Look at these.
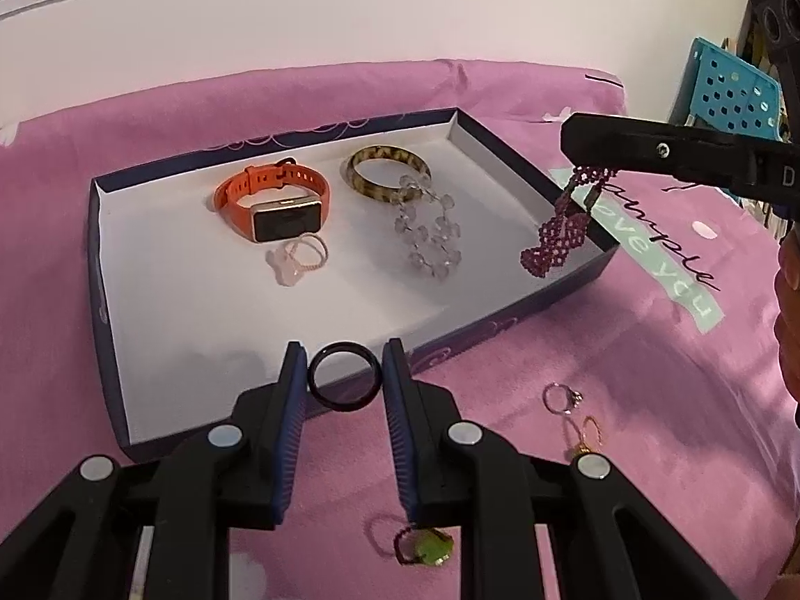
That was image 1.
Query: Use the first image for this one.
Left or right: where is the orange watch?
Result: left
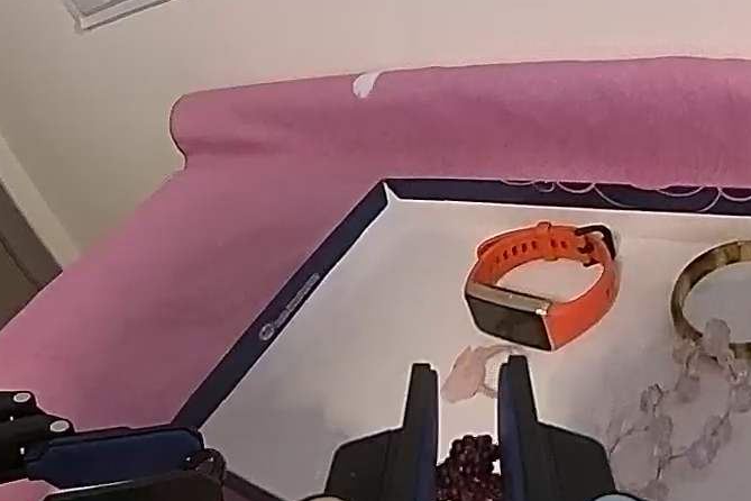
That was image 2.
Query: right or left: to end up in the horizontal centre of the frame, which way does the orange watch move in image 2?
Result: left
